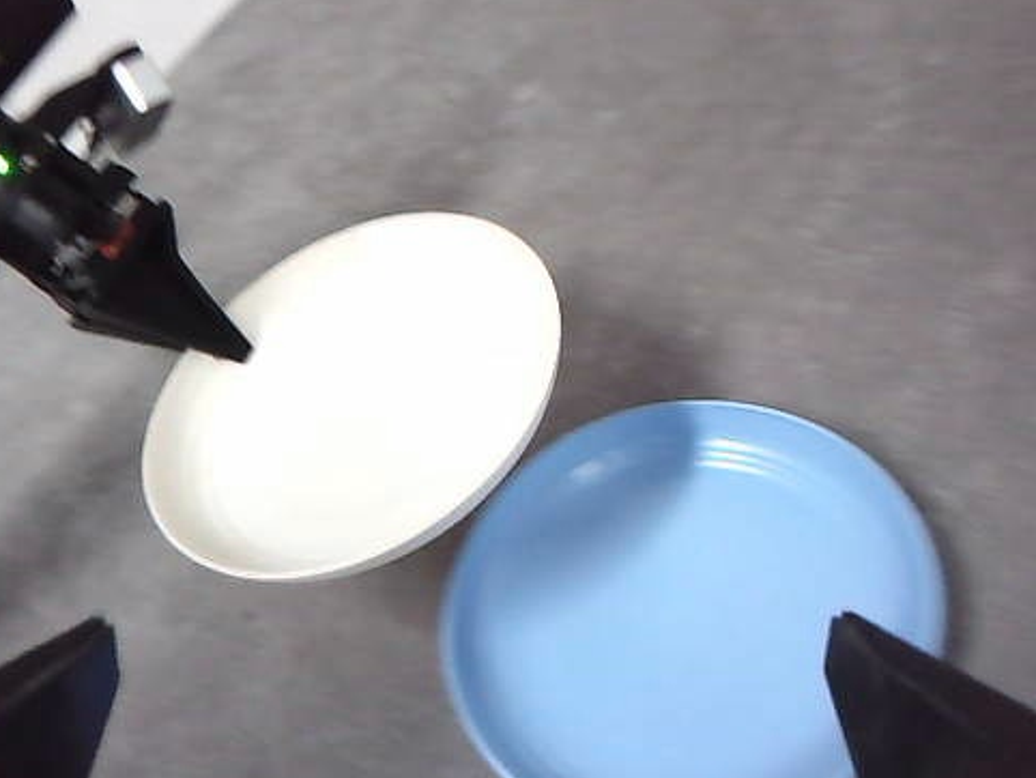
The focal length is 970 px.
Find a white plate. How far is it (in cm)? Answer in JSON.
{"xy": [390, 396], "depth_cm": 44.8}
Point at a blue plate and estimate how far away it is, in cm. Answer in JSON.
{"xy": [652, 583], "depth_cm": 42.6}
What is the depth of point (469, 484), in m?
0.389
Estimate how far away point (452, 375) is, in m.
0.437
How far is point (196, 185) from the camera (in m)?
0.784
